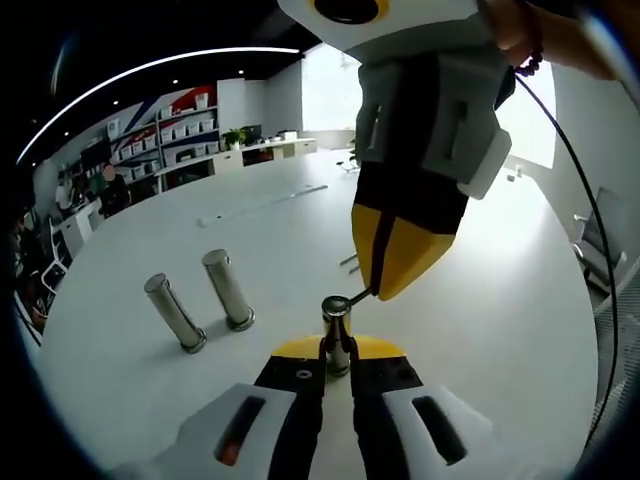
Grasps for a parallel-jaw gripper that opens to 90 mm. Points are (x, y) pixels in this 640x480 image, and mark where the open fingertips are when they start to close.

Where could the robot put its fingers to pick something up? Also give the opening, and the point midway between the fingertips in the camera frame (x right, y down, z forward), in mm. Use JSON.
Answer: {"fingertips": [[203, 300], [251, 279]], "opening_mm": 42, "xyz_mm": [-78, 35, 141]}

